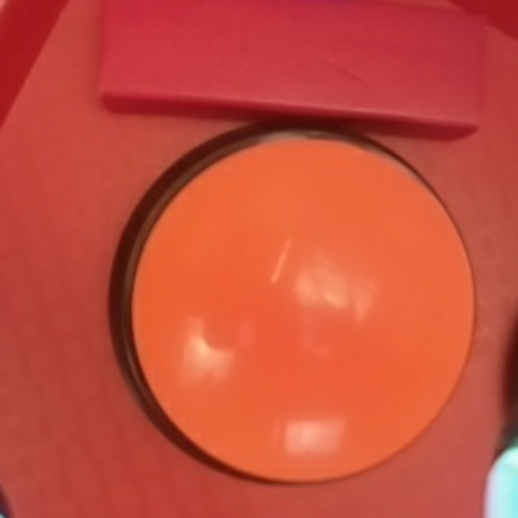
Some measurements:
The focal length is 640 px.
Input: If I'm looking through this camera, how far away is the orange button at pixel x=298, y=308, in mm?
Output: Close to 124 mm.
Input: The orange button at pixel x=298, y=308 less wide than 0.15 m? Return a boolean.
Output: true
